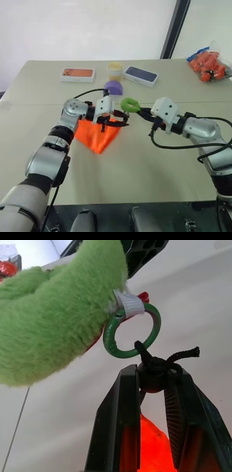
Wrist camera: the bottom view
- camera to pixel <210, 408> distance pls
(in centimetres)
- 6.4 cm
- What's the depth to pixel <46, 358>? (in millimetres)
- 66 mm
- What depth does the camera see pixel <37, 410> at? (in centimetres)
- 21.2 cm
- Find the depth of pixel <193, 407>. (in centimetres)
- 6.4 cm
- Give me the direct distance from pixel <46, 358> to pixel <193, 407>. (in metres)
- 0.053 m
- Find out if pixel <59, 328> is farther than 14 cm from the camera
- nope
